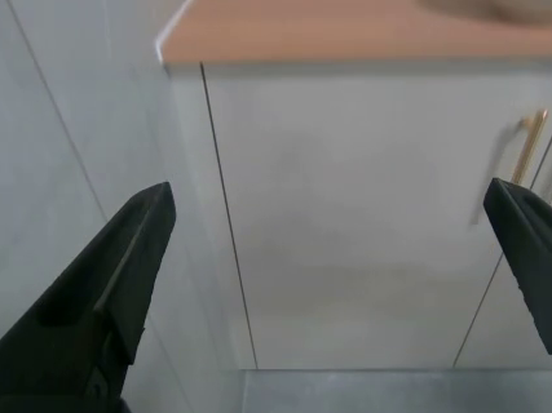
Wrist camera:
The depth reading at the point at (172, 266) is 43.9cm.
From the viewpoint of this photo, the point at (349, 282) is 64.7cm away.
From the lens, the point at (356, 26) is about 41.4cm away.
